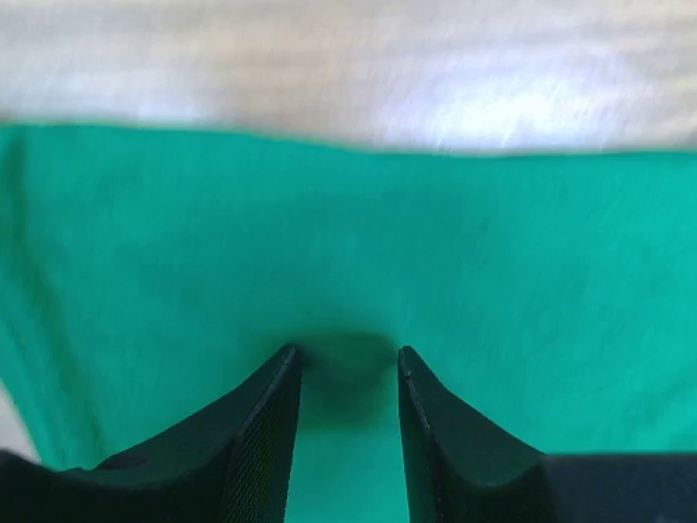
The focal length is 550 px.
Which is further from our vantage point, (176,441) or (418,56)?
(418,56)

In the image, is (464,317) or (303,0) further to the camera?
(464,317)

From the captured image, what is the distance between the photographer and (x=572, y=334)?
161 millimetres

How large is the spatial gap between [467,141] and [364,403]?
8.2 cm

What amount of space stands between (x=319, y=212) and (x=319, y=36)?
0.143 ft

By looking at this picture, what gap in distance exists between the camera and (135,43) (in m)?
0.13

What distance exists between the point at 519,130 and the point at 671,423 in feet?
0.37

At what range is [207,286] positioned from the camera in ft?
0.48

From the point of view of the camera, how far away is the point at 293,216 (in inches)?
5.71

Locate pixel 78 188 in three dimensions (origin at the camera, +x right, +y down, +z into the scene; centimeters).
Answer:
(-6.6, -1.8, 13.7)

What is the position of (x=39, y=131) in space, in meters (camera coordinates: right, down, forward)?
(-0.074, -0.031, 0.135)

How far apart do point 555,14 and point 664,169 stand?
0.180ft

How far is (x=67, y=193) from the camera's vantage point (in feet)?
0.45

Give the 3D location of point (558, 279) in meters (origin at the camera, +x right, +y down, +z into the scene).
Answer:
(0.061, 0.005, 0.156)

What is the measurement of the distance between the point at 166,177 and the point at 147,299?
1.28 inches

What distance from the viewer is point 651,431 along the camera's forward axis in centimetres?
17.4

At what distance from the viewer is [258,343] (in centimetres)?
15.4

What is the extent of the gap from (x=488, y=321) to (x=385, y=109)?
0.07 metres

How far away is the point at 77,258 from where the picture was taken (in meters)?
0.14

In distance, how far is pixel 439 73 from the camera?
14.4 centimetres

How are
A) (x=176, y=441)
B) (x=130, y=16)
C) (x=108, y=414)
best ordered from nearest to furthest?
(x=176, y=441), (x=130, y=16), (x=108, y=414)

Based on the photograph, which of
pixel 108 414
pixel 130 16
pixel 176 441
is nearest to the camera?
pixel 176 441
